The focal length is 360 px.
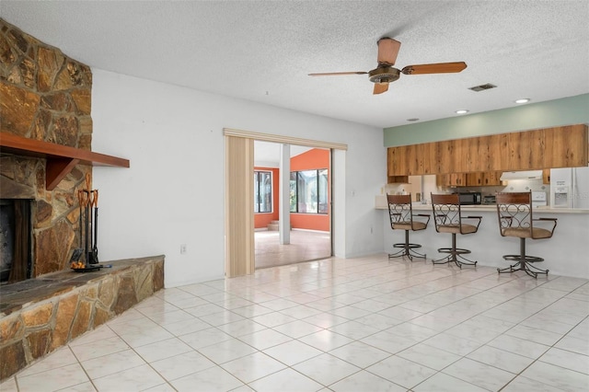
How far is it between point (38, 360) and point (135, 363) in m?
0.65

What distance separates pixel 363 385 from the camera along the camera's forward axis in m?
2.07

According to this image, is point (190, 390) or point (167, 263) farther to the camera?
point (167, 263)

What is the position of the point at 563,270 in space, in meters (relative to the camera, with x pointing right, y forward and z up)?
(3.69, 4.96, -1.02)

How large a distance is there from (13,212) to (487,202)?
837 cm

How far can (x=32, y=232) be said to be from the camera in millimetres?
3049

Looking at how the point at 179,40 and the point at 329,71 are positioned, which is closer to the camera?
the point at 179,40

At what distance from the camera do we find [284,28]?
2912mm

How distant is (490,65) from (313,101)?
2228 millimetres

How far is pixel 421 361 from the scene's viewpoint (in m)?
2.37

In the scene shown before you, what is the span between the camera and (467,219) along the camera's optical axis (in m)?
5.96

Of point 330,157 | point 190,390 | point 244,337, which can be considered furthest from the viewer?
point 330,157

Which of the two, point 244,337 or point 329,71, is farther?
point 329,71

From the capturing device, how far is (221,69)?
386 centimetres

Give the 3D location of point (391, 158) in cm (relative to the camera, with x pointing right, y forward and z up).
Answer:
(194, 725, 75)

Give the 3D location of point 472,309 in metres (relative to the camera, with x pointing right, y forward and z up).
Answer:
(1.70, 3.46, -1.08)

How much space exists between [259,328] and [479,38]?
3.10 metres

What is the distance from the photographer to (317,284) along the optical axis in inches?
177

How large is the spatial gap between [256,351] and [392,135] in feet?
18.2

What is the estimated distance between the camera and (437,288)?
428cm

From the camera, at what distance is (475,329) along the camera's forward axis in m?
2.93

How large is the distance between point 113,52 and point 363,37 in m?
2.31

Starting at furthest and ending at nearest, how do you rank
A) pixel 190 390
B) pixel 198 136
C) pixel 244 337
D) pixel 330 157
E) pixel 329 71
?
1. pixel 330 157
2. pixel 198 136
3. pixel 329 71
4. pixel 244 337
5. pixel 190 390
